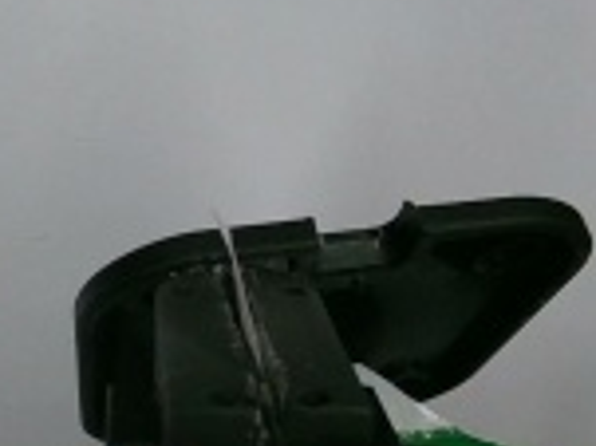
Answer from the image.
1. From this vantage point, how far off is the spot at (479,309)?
4.8 in.
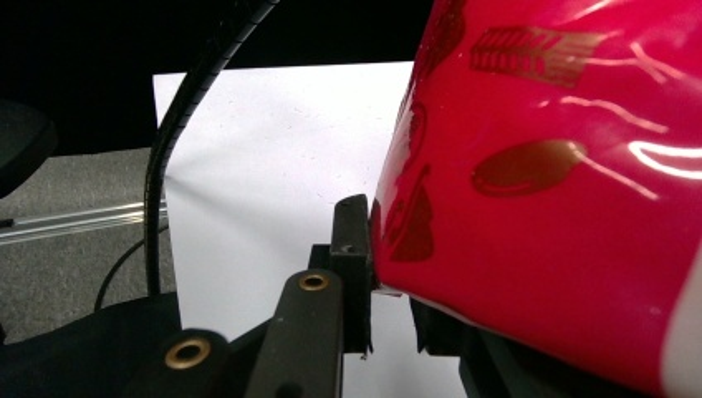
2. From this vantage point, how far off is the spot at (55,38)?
32.0 in.
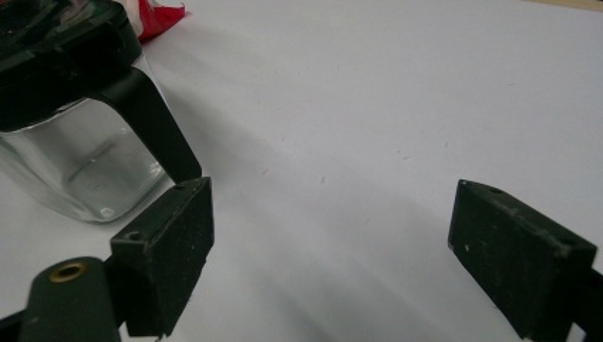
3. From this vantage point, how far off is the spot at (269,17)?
13.3 in.
